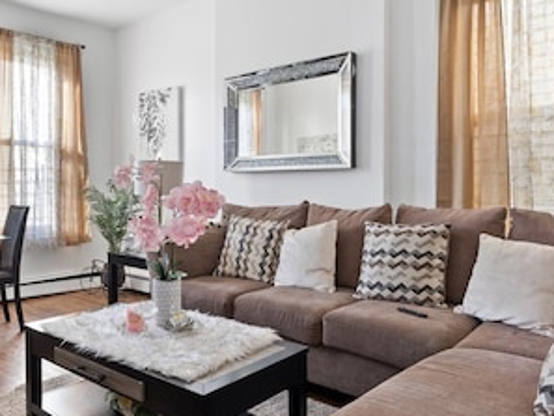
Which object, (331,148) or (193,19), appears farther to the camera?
(193,19)

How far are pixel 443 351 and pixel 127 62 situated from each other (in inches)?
176

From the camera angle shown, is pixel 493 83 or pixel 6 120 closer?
pixel 493 83

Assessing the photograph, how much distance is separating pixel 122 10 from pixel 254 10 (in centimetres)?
161

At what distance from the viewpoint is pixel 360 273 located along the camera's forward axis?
2.90 metres

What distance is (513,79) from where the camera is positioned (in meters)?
2.93

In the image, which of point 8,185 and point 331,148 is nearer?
point 331,148

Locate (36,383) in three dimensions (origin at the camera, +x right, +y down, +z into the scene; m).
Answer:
(-1.10, 0.79, 2.17)

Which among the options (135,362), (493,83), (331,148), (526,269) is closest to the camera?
(135,362)

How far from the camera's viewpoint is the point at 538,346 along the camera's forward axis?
208 centimetres

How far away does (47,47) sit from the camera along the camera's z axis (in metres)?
4.65

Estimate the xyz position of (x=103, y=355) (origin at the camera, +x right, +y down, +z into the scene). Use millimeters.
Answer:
(-656, 546, 1812)

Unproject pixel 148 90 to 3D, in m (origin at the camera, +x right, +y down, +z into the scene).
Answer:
(-1.37, -1.23, 5.00)

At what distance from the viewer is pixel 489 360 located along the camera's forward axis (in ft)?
6.08

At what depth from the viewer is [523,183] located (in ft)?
9.60

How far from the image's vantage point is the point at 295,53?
373 centimetres

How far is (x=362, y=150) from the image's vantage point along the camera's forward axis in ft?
11.3

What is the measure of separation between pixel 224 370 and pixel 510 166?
2.07 m

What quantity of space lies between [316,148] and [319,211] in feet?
1.79

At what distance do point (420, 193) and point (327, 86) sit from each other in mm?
975

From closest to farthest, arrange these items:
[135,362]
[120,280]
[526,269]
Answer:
[135,362] < [526,269] < [120,280]

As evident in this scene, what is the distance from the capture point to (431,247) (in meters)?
2.74

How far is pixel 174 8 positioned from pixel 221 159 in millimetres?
1698
